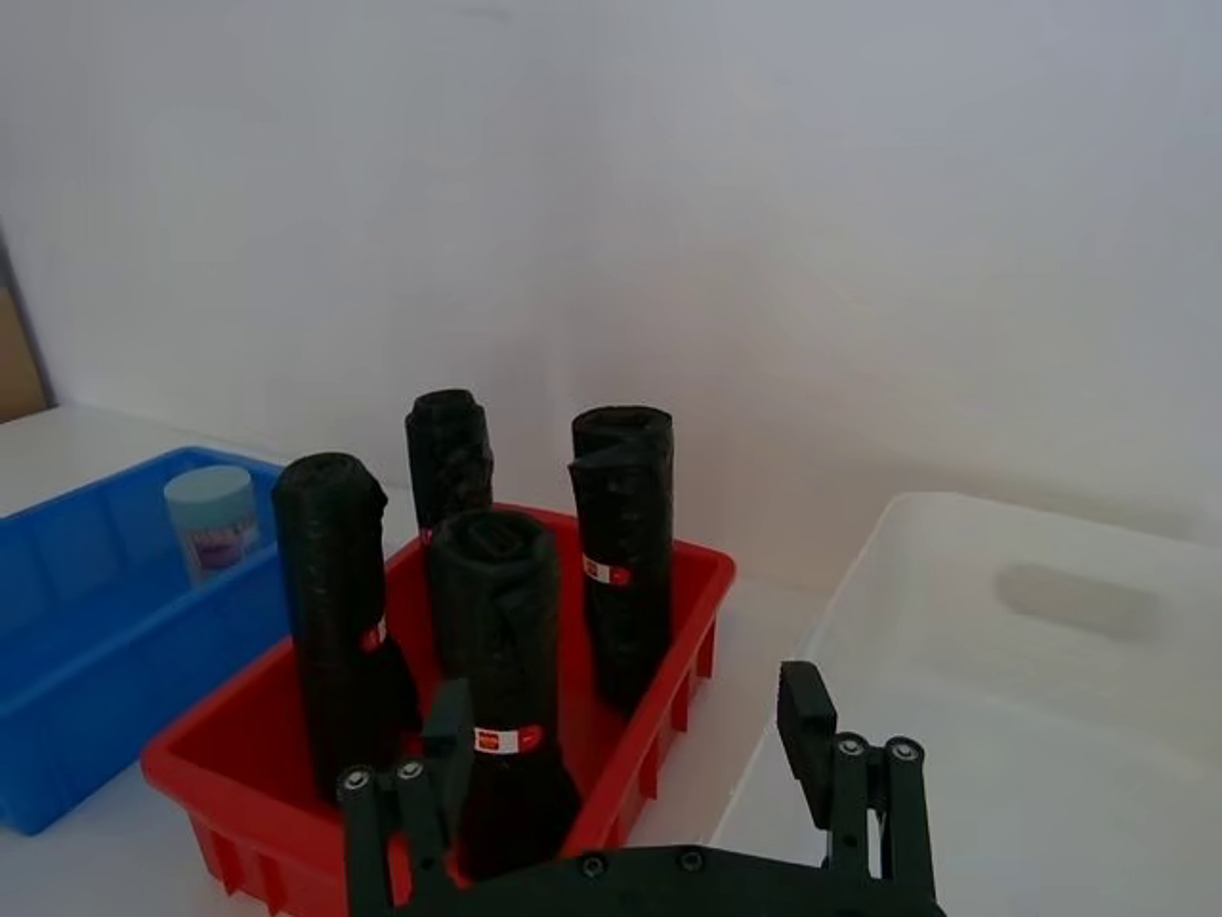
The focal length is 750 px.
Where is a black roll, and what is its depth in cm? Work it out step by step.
Pixel: (621, 472)
Opposite edges: (584, 560), (672, 561)
Apparent size = √((672 − 584)² + (561 − 560)²) = 88 px
True size ≈ 4.3 cm
Depth = focal length × true size / apparent size = 750 × 4.3 / 88 = 36.6 cm
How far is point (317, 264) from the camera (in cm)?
59.4
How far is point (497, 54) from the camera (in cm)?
46.9
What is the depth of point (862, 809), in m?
0.126
